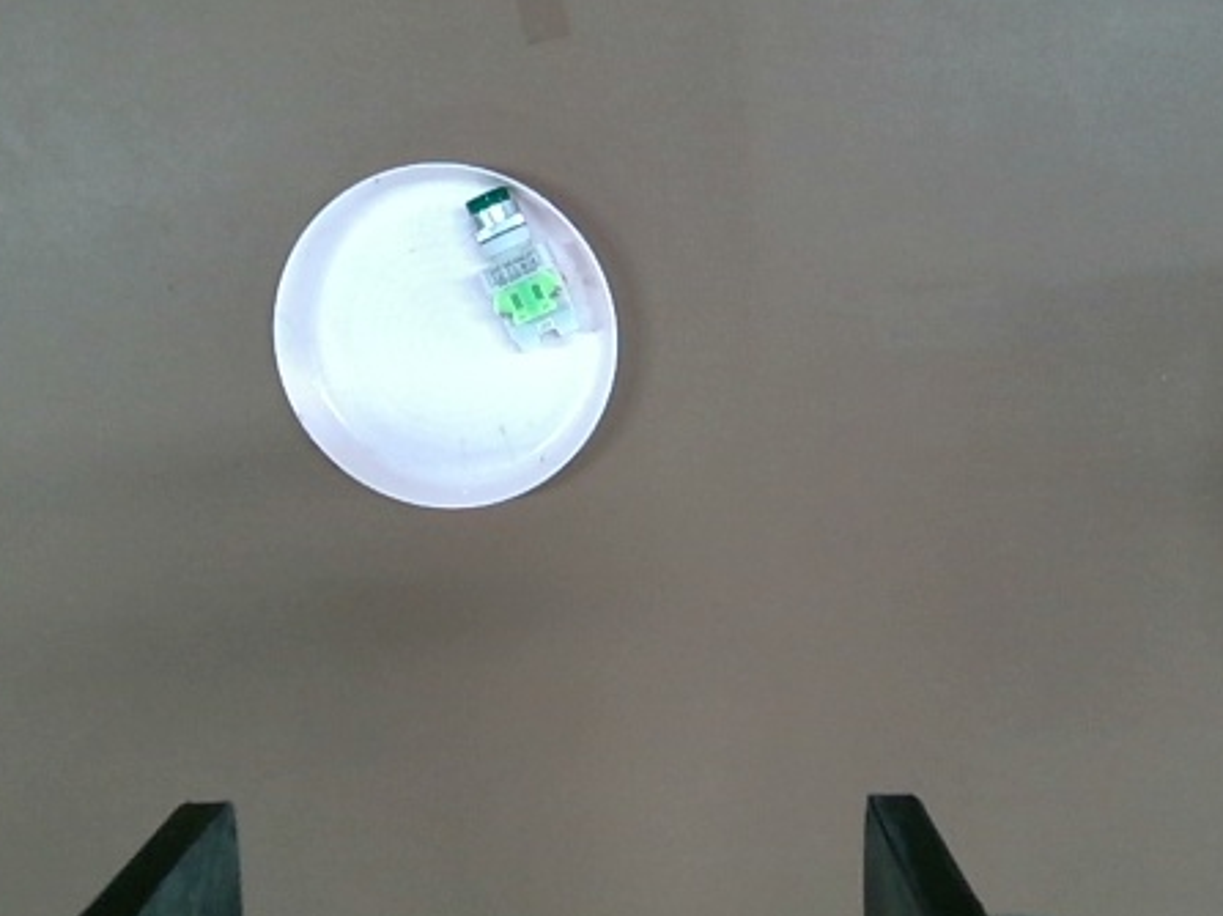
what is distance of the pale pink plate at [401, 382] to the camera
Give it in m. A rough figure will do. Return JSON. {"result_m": 0.59}
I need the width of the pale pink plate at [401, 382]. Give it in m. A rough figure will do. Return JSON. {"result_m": 0.19}
